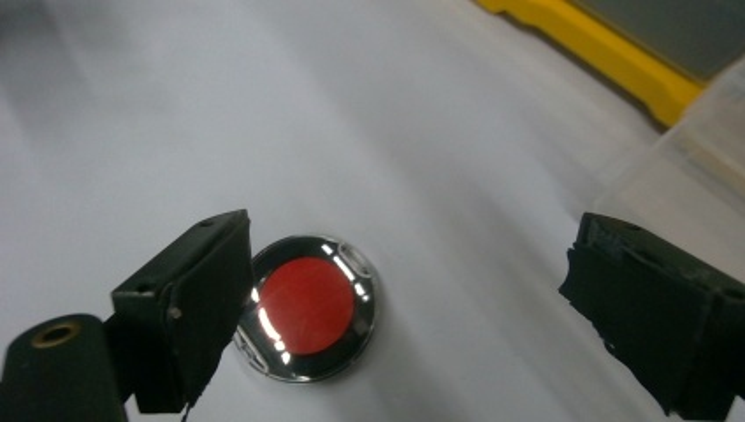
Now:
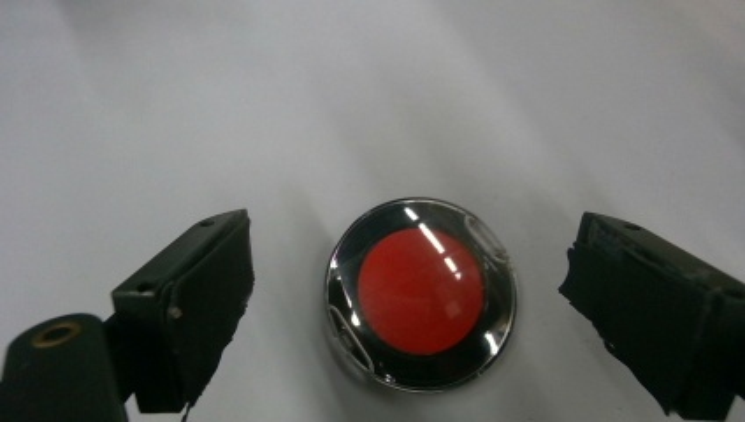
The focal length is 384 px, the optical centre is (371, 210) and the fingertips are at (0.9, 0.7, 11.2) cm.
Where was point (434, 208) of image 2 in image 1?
[316, 242]
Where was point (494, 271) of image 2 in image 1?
[361, 283]
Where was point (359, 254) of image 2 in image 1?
[262, 279]
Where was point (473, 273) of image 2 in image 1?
[345, 286]
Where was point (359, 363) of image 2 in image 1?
[258, 366]
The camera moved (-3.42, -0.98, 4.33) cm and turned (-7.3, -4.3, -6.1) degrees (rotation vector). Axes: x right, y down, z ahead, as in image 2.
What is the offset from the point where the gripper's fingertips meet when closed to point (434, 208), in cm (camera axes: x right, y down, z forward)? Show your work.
In image 1: (316, 242)
Lens distortion: small
With the camera's turn undone = (316, 242) rotated by (7.3, 4.3, 6.1) degrees = (345, 189)
Parallax in x = 345 - 434 = -89 px
Pixels from centre = 345 - 371 = -26 px
Depth = (focal length * move right - pixels from centre * move ahead) / parallax = (384 * (-3.42) - (-26) * 4.33) / (-89) = (-1313.28 - (-112.58)) / (-89) = -1200.7 / (-89) = 13.5 cm
Right of the camera = (x - centre x) * depth / focal length = (434 - 371) * 13.5 / 384 = 2.2 cm
Down from the camera = (y - centre y) * depth / focal length = (208 - 210) * 13.5 / 384 = -0.1 cm
Offset = (right, down, depth) - fingertips = (2.2, -0.1, 13.5) - (0.9, 0.7, 11.2) = (1.3, -0.8, 2.3) cm
Between the fingers? no
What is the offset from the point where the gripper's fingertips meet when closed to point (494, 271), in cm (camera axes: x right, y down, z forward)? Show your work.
In image 1: (361, 283)
Lens distortion: small
With the camera's turn undone = (361, 283) rotated by (7.3, 4.3, 6.1) degrees = (385, 233)
Parallax in x = 385 - 494 = -109 px
Pixels from centre = 385 - 371 = 14 px
Depth = (focal length * move right - pixels from centre * move ahead) / parallax = (384 * (-3.42) - 14 * 4.33) / (-109) = (-1313.28 - 60.62) / (-109) = -1373.9 / (-109) = 12.6 cm
Right of the camera = (x - centre x) * depth / focal length = (494 - 371) * 12.6 / 384 = 4.0 cm
Down from the camera = (y - centre y) * depth / focal length = (271 - 210) * 12.6 / 384 = 2.0 cm
Offset = (right, down, depth) - fingertips = (4.0, 2.0, 12.6) - (0.9, 0.7, 11.2) = (3.1, 1.3, 1.4) cm
Between the fingers? maybe
